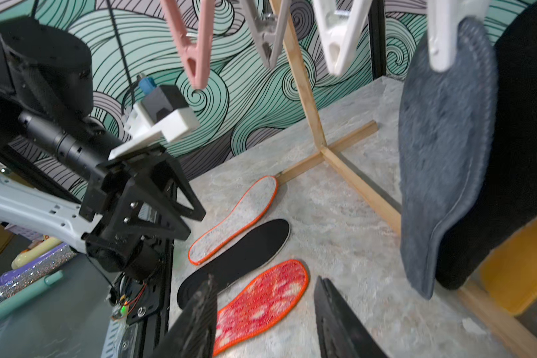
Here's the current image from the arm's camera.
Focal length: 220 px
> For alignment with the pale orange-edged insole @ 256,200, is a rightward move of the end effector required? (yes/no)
No
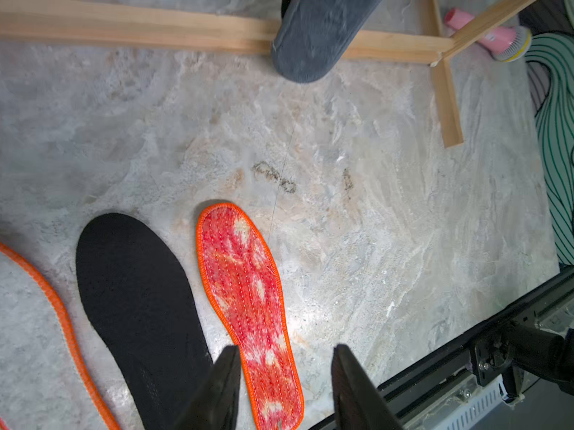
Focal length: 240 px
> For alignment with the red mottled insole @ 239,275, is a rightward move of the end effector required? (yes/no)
No
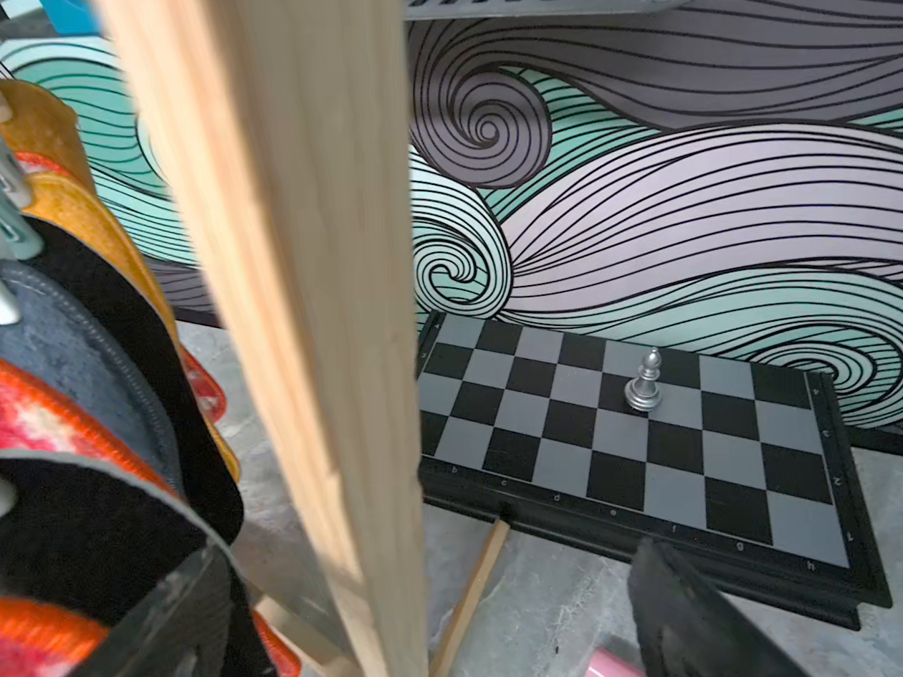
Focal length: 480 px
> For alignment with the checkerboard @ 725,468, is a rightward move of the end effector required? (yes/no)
Yes
